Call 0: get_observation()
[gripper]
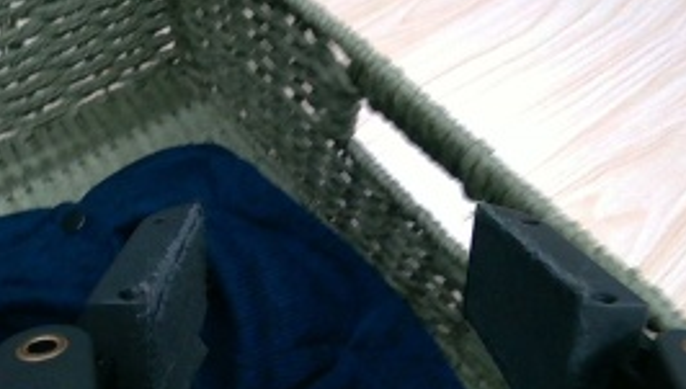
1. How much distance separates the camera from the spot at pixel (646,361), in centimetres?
7.2 centimeters
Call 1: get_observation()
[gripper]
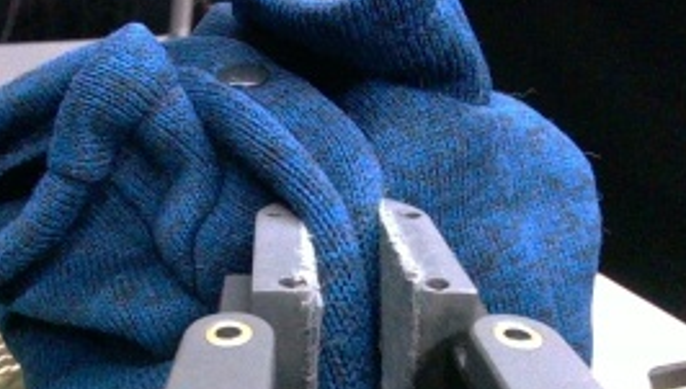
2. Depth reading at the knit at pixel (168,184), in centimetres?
10.8 centimeters
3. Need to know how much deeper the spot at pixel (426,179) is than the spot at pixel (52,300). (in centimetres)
2.6 centimeters
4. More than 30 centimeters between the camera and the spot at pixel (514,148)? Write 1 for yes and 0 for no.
0
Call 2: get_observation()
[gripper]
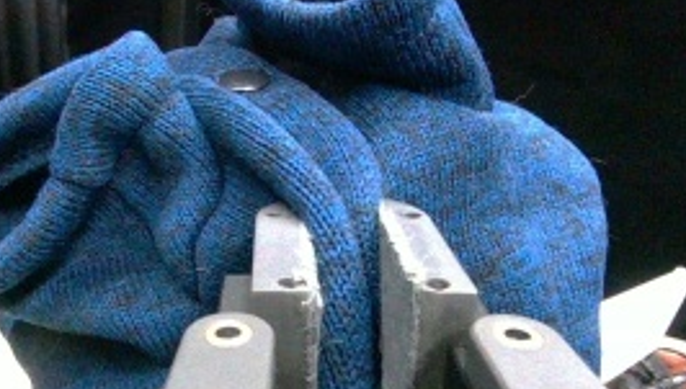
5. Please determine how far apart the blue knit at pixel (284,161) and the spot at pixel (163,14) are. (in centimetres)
181.7 centimeters
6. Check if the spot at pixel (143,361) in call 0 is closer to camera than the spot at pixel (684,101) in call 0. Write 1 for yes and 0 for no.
1
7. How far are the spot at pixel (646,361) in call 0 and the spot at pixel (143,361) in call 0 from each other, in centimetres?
6.4 centimeters
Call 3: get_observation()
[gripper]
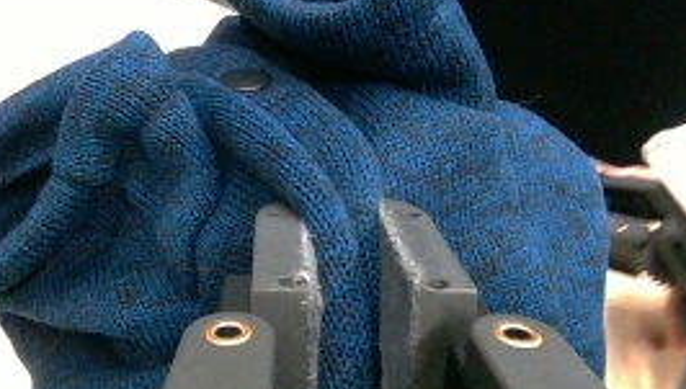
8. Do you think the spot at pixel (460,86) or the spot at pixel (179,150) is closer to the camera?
the spot at pixel (179,150)
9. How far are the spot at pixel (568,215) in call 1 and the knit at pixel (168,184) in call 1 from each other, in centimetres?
11.2 centimeters
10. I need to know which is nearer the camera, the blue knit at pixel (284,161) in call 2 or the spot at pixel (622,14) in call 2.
the blue knit at pixel (284,161) in call 2
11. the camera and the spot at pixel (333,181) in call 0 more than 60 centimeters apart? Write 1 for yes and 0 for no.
0
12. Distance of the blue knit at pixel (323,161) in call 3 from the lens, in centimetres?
10.7 centimeters
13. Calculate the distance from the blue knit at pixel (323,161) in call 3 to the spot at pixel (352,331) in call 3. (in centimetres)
3.3 centimeters
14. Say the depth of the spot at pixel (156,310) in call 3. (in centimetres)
10.0 centimeters
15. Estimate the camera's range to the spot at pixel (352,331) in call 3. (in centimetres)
9.5 centimeters
